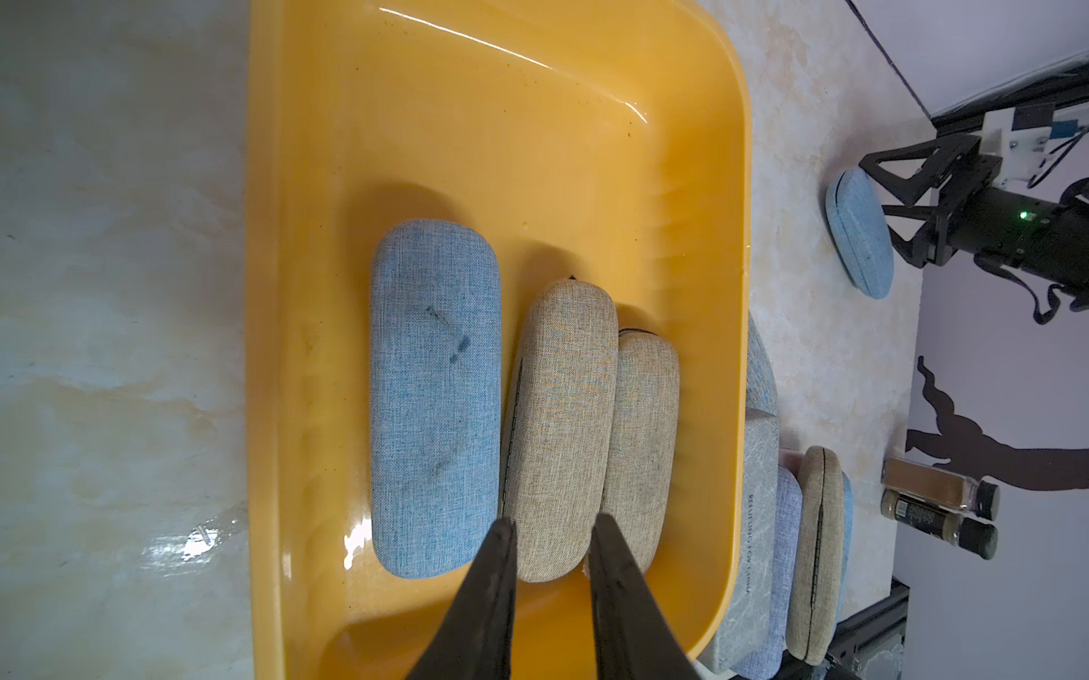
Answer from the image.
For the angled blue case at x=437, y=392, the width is 2.3 inches.
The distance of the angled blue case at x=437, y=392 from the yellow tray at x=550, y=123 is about 6.6 inches.
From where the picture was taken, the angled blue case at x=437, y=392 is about 6.6 inches away.
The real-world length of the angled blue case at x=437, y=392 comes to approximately 6.0 inches.
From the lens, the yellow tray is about 9.2 inches away.
